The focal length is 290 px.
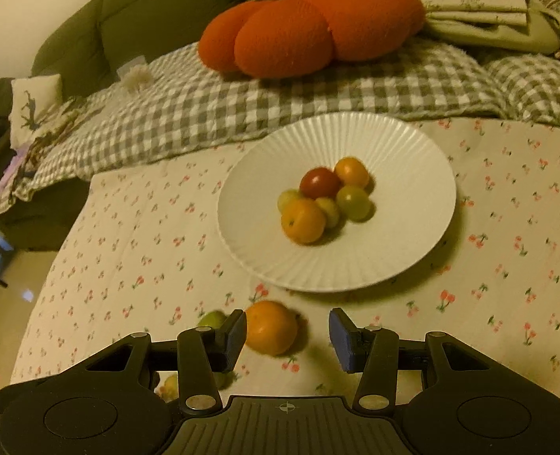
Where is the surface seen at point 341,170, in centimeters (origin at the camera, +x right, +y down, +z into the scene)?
(5.5, -5.2, 26.1)

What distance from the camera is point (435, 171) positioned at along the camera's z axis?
22.6 cm

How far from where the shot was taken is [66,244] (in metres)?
0.399

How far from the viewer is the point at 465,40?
357 mm

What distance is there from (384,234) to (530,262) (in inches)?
5.33

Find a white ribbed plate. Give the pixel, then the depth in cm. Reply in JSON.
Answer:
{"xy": [407, 249], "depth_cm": 19.5}

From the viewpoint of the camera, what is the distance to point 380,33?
0.935 feet

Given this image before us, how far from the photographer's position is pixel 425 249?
0.596 feet

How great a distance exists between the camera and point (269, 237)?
0.251 metres

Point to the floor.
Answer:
(19,280)

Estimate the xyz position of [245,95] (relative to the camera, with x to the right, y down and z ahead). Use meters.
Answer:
(-0.049, -0.183, 0.379)

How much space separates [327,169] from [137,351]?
0.225 metres

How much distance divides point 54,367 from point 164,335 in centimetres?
19.2

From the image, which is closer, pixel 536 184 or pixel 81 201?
pixel 536 184

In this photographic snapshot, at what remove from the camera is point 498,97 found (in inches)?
10.62

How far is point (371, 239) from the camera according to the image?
23.0 centimetres

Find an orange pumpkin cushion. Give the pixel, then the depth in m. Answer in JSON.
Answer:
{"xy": [308, 27], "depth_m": 0.290}

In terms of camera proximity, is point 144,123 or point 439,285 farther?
point 144,123

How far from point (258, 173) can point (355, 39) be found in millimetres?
202

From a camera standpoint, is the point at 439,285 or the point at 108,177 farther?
the point at 108,177
